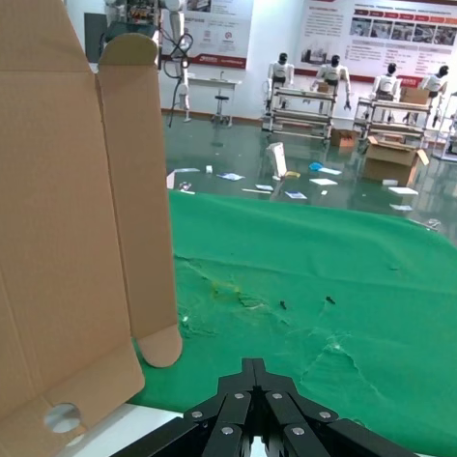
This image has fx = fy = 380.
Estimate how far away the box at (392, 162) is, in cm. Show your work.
Physical size ≈ 55.2 cm
Edges: (367, 156), (415, 169)
Size in pixels = √((415 - 367)² + (169 - 156)²) = 50 px
Depth = focal length × physical size / size in pixels = 380 × 55.2 / 50 = 419.5 cm
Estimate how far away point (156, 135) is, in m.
0.292
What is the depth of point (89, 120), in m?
0.262
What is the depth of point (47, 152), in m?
0.248
